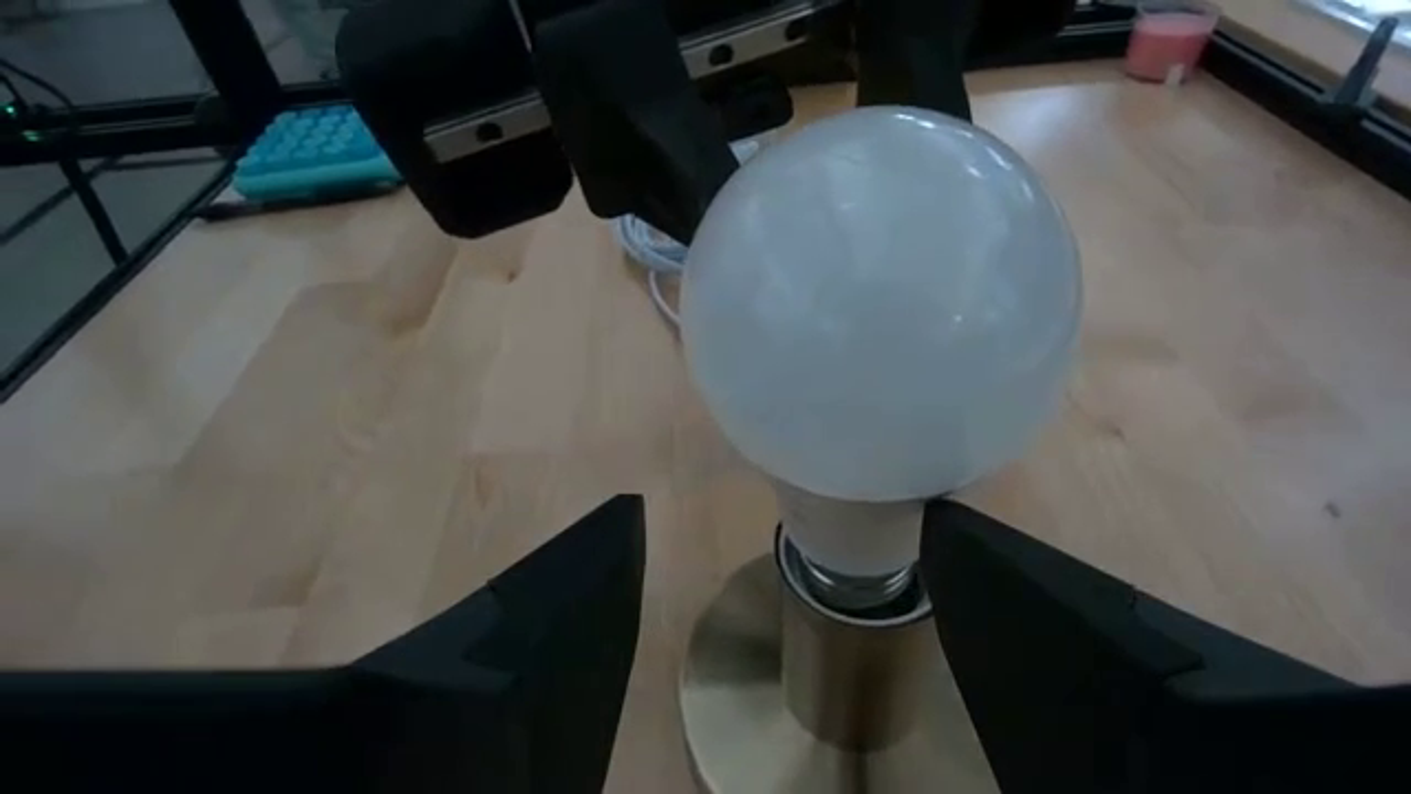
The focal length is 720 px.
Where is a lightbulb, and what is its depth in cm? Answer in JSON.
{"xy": [885, 285], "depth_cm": 9.2}
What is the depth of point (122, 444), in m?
0.320
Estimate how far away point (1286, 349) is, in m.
0.298
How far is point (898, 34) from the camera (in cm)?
16.5
